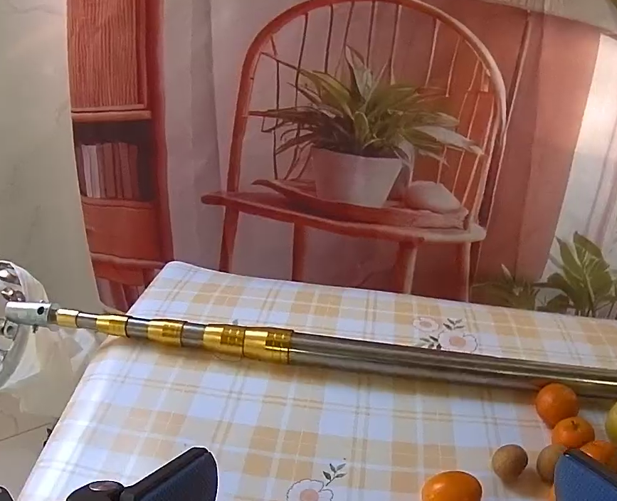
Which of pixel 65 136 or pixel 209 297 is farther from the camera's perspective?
pixel 65 136

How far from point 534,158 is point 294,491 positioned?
624 millimetres

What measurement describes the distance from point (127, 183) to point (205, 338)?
1.837ft

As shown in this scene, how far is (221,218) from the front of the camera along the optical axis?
0.921 m

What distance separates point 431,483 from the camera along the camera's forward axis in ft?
1.015

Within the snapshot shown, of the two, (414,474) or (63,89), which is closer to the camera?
(414,474)

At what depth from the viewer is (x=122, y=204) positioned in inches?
37.30

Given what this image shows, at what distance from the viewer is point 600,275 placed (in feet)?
2.586

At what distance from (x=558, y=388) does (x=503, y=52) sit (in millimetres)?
504

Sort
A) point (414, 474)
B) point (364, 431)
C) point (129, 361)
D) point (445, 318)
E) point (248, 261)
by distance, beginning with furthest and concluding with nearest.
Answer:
1. point (248, 261)
2. point (445, 318)
3. point (129, 361)
4. point (364, 431)
5. point (414, 474)

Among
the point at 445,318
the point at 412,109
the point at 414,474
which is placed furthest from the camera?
the point at 412,109

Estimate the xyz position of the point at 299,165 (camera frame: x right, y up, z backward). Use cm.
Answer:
(-1.7, 13.6, -84.6)

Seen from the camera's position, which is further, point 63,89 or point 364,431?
point 63,89

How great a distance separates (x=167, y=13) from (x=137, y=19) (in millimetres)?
56

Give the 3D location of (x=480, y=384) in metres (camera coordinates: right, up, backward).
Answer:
(0.145, -0.113, -0.425)

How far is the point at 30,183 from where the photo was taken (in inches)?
43.36

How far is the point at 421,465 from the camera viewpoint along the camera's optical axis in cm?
35.5

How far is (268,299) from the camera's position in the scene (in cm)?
55.5

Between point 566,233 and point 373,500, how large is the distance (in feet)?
2.040

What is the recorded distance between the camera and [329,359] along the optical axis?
44.2 centimetres

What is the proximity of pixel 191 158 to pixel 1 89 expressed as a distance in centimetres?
53.1

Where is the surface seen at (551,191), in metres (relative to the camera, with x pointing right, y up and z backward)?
(0.373, 0.101, -0.763)

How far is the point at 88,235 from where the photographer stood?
3.277 feet
